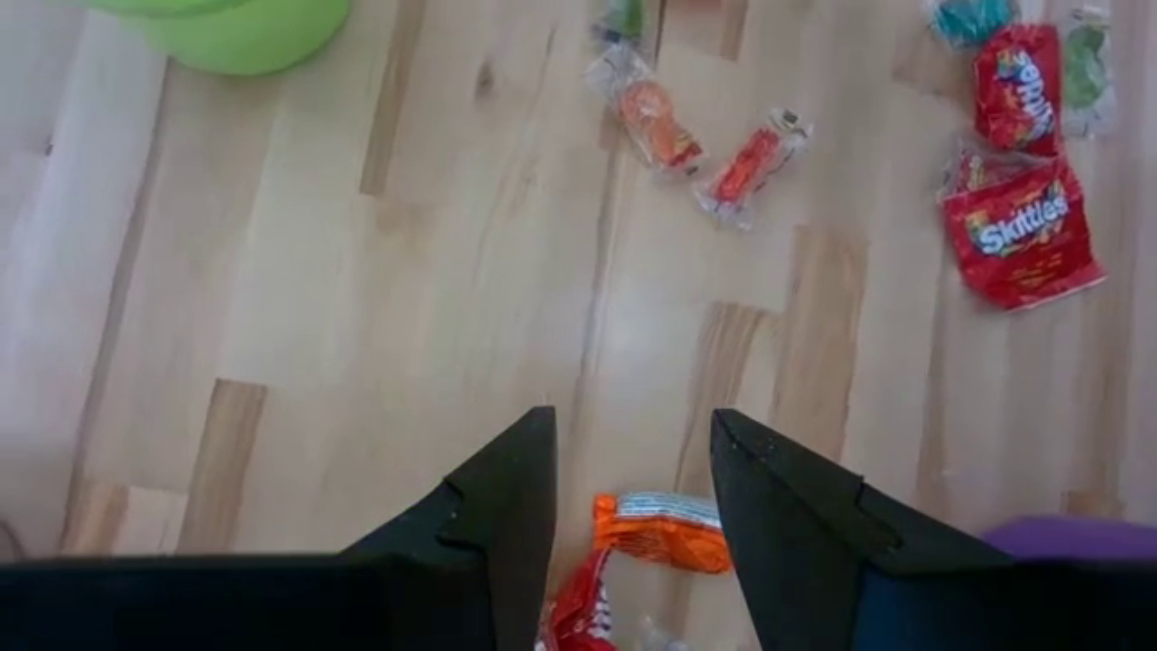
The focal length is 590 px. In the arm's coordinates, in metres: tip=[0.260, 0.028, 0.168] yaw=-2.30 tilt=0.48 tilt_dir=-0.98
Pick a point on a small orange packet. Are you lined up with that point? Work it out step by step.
Small orange packet: pixel (660, 527)
Where the gripper would land: (558, 412)
Offset right in the image ≈ 0.046 m
Offset up in the image ≈ -0.051 m
Image right, in the arm's axes = (cos(yaw), sin(yaw)) = (cos(-2.30), sin(-2.30)) = (-0.666, -0.746)
Image up, in the arm's axes = (-sin(yaw), cos(yaw)) = (0.746, -0.666)
Move = offset right × image right + offset up × image up = 0.046 × (-0.666, -0.746) + (-0.051) × (0.746, -0.666) = (-0.069, 0.000) m
Goal = tip + move = (0.260, 0.028) + (-0.069, 0.000) = (0.191, 0.028) m
Distance to move = √((-0.069)² + 0.000²) = 0.069 m
Lined up (within 0.02 m)? 0.069 ≥ 0.02, so no
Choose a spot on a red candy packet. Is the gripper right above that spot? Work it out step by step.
Red candy packet: pixel (1018, 62)
Where the gripper would land: (558, 412)
Offset right in the image ≈ 0.248 m
Offset up in the image ≈ 0.188 m
Image right, in the arm's axes = (cos(yaw), sin(yaw)) = (cos(-2.30), sin(-2.30)) = (-0.666, -0.746)
Image up, in the arm's axes = (-sin(yaw), cos(yaw)) = (0.746, -0.666)
Move = offset right × image right + offset up × image up = 0.248 × (-0.666, -0.746) + 0.188 × (0.746, -0.666) = (-0.025, -0.310) m
Goal = tip + move = (0.260, 0.028) + (-0.025, -0.310) = (0.235, -0.282) m
Distance to move = √((-0.025)² + (-0.310)²) = 0.311 m
Lined up (within 0.02 m)? 0.311 ≥ 0.02, so no
